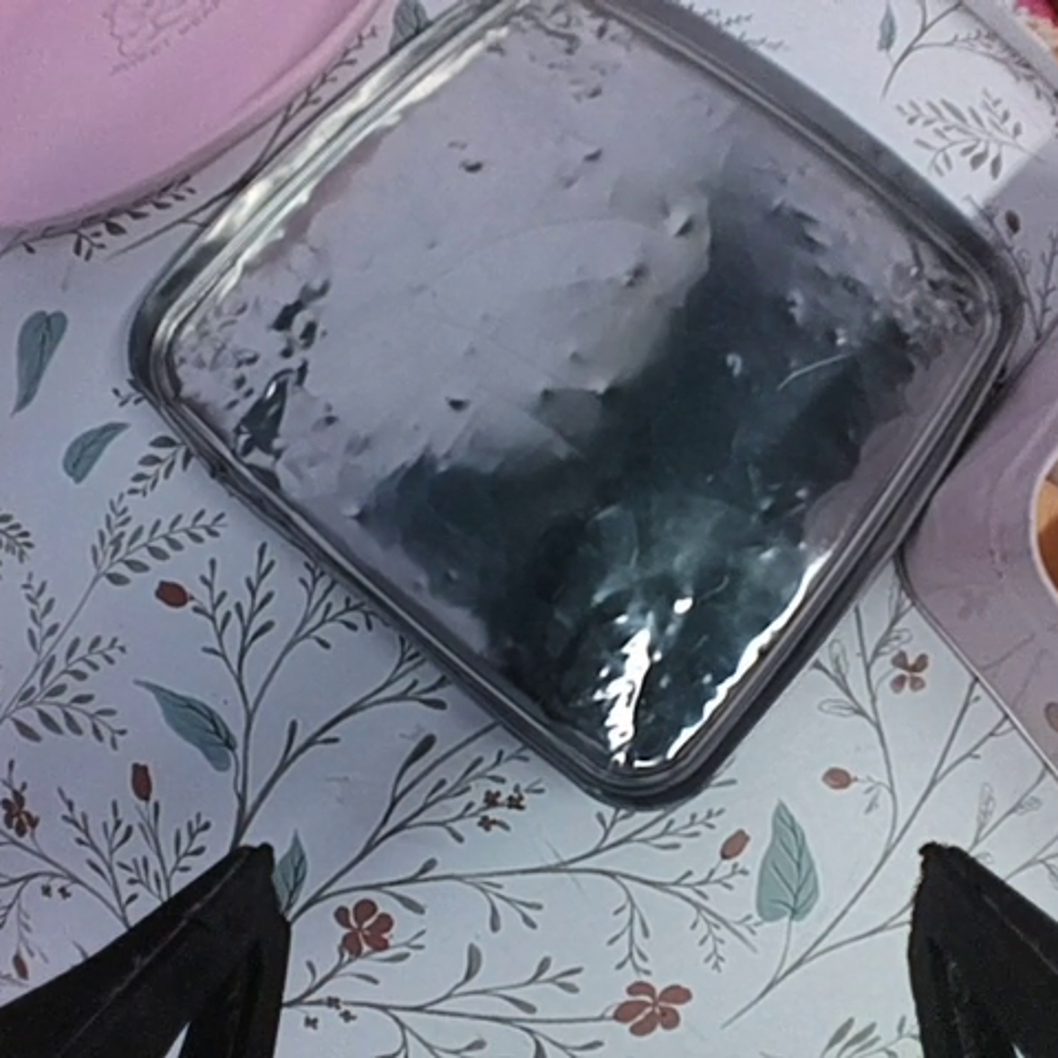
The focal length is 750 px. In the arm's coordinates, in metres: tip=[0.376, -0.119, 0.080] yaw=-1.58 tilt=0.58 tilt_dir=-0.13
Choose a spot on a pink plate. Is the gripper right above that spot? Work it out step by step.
Pink plate: at (45, 111)
Where the gripper would land: (575, 790)
Offset right in the image ≈ -0.177 m
Offset up in the image ≈ 0.196 m
Image right, in the arm's axes = (cos(yaw), sin(yaw)) = (cos(-1.58), sin(-1.58)) = (-0.009, -1.000)
Image up, in the arm's axes = (-sin(yaw), cos(yaw)) = (1.000, -0.009)
Move = offset right × image right + offset up × image up = -0.177 × (-0.009, -1.000) + 0.196 × (1.000, -0.009) = (0.198, 0.175) m
Goal = tip + move = (0.376, -0.119) + (0.198, 0.175) = (0.574, 0.056) m
Distance to move = √(0.198² + 0.175²) = 0.264 m
Lined up (within 0.02 m)? 0.264 ≥ 0.02, so no
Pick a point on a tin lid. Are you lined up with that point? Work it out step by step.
Tin lid: at (585, 342)
Where the gripper would land: (575, 790)
Offset right in the image ≈ 0.003 m
Offset up in the image ≈ 0.106 m
Image right, in the arm's axes = (cos(yaw), sin(yaw)) = (cos(-1.58), sin(-1.58)) = (-0.009, -1.000)
Image up, in the arm's axes = (-sin(yaw), cos(yaw)) = (1.000, -0.009)
Move = offset right × image right + offset up × image up = 0.003 × (-0.009, -1.000) + 0.106 × (1.000, -0.009) = (0.106, -0.004) m
Goal = tip + move = (0.376, -0.119) + (0.106, -0.004) = (0.482, -0.123) m
Distance to move = √(0.106² + (-0.004)²) = 0.106 m
Lined up (within 0.02 m)? 0.106 ≥ 0.02, so no
